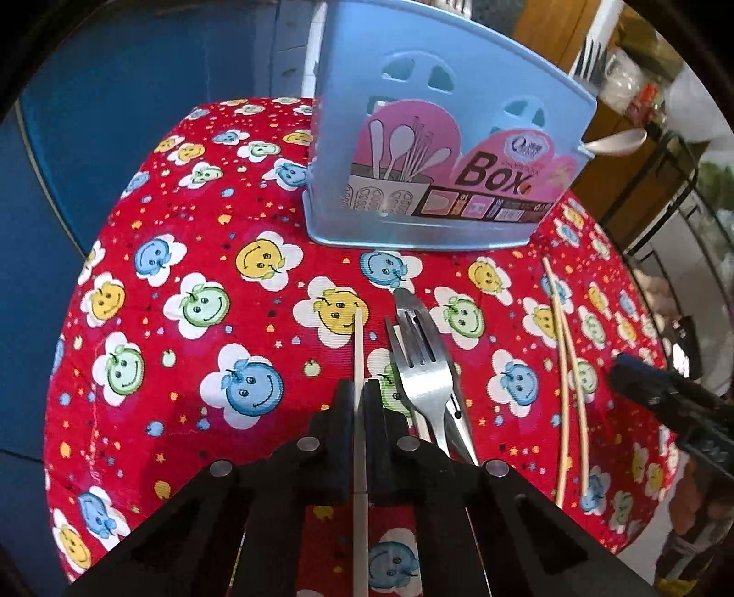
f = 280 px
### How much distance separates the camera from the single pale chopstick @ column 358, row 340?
5.6 in.

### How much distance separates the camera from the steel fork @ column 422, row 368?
5.4 in.

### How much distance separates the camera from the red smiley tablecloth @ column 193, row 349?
4.8 in.

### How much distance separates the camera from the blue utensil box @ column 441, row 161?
4.8 in.

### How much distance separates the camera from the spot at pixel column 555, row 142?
4.4 in.

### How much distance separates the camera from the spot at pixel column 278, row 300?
5.7 in.

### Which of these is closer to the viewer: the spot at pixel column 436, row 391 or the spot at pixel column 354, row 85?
The spot at pixel column 354, row 85.

